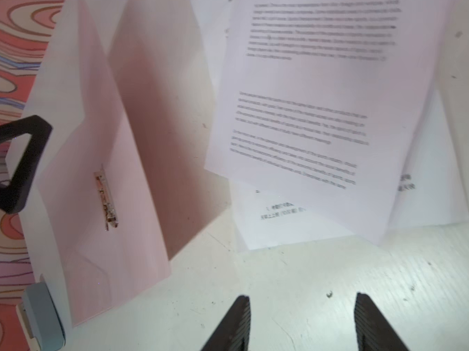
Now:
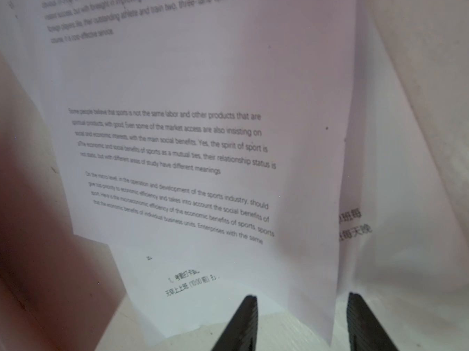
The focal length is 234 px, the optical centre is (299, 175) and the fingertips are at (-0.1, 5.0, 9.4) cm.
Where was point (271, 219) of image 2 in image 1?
[356, 174]
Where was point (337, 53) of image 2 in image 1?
[417, 94]
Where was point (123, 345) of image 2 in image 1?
[200, 260]
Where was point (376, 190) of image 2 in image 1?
[422, 165]
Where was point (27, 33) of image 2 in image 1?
[231, 48]
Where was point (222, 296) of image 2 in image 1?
[303, 223]
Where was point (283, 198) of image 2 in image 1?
[368, 163]
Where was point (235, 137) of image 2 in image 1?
[347, 125]
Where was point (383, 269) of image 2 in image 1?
[417, 211]
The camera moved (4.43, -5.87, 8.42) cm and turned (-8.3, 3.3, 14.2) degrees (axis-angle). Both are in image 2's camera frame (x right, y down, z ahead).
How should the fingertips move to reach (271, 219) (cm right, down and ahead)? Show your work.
Match in image 1: (356, 174)
Lens distortion: small
Without the rotation = (356, 174) rotated by (8.3, -3.3, -14.2) degrees = (337, 128)
Shift in y = 128 - 219 = -91 px
Pixels from centre = 128 - 175 = -47 px
Depth = (focal length · move down - pixels from centre · move ahead) / shift = (234 · (-5.87) - (-47) · 8.42) / (-91) = (-1373.58 - (-395.74)) / (-91) = -977.84 / (-91) = 10.7 cm
Right of the camera = (x - centre x) · depth / focal length = (271 - 299) · 10.7 / 234 = -1.3 cm
Down from the camera = (y - centre y) · depth / focal length = (219 - 175) · 10.7 / 234 = 2.0 cm
Offset = (right, down, depth) - fingertips = (-1.3, 2.0, 10.7) - (-0.1, 5.0, 9.4) = (-1.2, -3.0, 1.3) cm
Between the fingers? no
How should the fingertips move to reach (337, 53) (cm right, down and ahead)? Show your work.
Match in image 1: (417, 94)
Lens distortion: small
Without the rotation = (417, 94) rotated by (8.3, -3.3, -14.2) degrees = (380, 30)
Shift in x = 380 - 337 = 43 px
Pixels from centre = 380 - 299 = 81 px
Depth = (focal length · move right - pixels from centre · move ahead) / shift = (234 · 4.43 - 81 · 8.42) / 43 = (1036.62 - 682.02) / 43 = 354.6 / 43 = 8.2 cm
Right of the camera ≈ 1.4 cm
Down from the camera ≈ -4.0 cm
Offset = (right, down, depth) - fingertips = (1.4, -4.0, 8.2) - (-0.1, 5.0, 9.4) = (1.5, -9.0, -1.2) cm
Between the fingers? no
